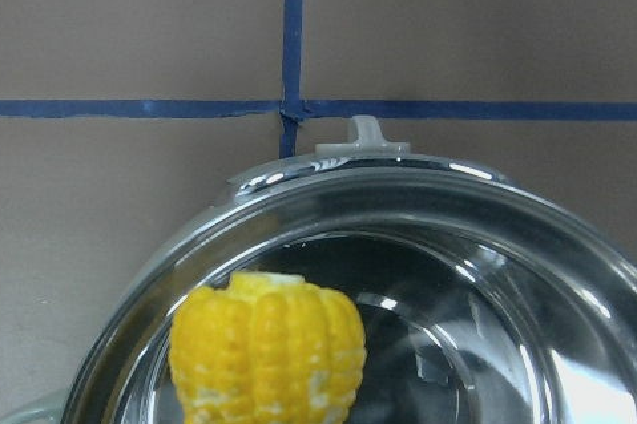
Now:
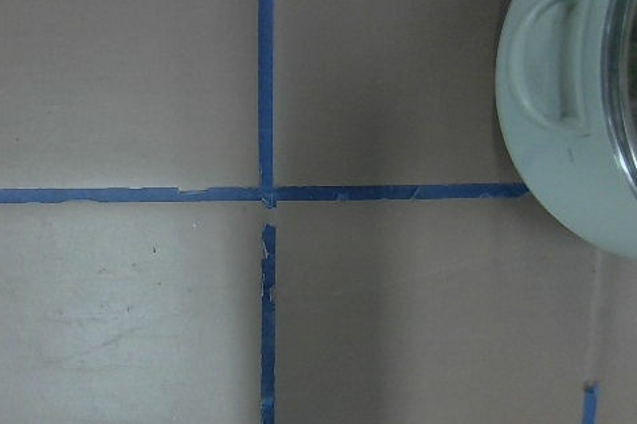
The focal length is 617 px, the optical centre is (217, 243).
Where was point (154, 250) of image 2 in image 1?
out of view
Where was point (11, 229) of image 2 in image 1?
out of view
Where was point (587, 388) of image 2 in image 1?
out of view
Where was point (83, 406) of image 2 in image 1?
out of view
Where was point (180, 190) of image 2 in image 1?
out of view
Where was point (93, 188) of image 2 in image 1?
out of view
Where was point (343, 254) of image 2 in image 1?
out of view
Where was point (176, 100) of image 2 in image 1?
out of view
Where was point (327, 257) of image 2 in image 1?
out of view
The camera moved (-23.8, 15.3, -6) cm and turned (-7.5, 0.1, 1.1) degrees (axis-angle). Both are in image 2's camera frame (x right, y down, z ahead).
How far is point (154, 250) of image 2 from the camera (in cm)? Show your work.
In image 1: out of view, so can't triangulate
Estimated depth ≈ 43.8 cm
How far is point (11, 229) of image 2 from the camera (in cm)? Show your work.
In image 1: out of view, so can't triangulate
Estimated depth ≈ 43.6 cm
